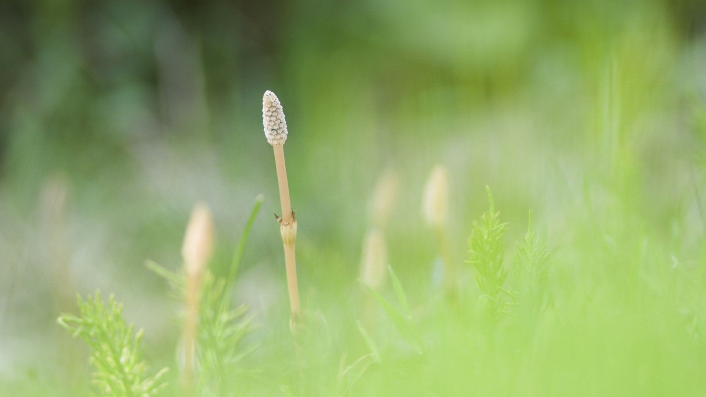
Prompt: depth of the green grass blade at pixel x=243, y=240
[inches] Number only.
Response: 20.5

Prompt: Could you estimate how far the white speckled cone tip is from the camera in inches? Number only.
Response: 17.5

Prompt: Depth to the green foliage at pixel x=488, y=256, please. [inches] Number only.
Response: 18.3

Prompt: how far is it the green foliage at pixel x=488, y=256 to the white speckled cone tip at pixel x=273, y=119
[inches] Number only.
Response: 5.2

Prompt: Estimate depth: pixel x=535, y=280. [inches] Number only.
Response: 18.0

Prompt: How much distance separates the camera from the young plant sprout at pixel x=288, y=215 in inches? Number only.
Response: 18.0

Prompt: Depth of pixel x=527, y=260 from the viewer in inches? Number only.
Response: 17.8

Prompt: Of pixel x=569, y=339 and pixel x=600, y=274, which has the smaller depth?
Response: pixel x=569, y=339

